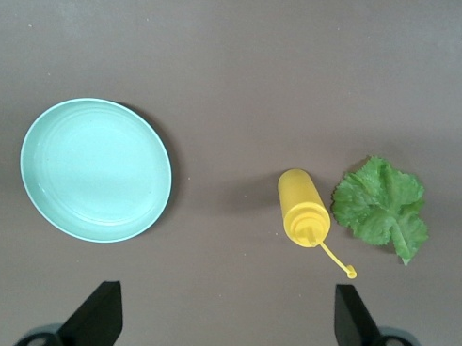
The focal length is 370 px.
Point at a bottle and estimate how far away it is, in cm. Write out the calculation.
Position in the image: (304, 207)
Endpoints: (289, 238), (331, 219)
Apparent size = sqrt((331 - 289)^2 + (238 - 219)^2) = 46 px
Real size: about 4.7 cm
Distance = focal length * real size / apparent size = 370 * 4.7 / 46 = 37.8 cm
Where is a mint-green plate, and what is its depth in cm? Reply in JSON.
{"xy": [96, 169], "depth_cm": 49.3}
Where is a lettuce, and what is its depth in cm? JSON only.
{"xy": [383, 207], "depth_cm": 50.2}
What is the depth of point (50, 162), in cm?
48.7
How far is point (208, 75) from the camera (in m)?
0.466
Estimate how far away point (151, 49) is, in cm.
45.8
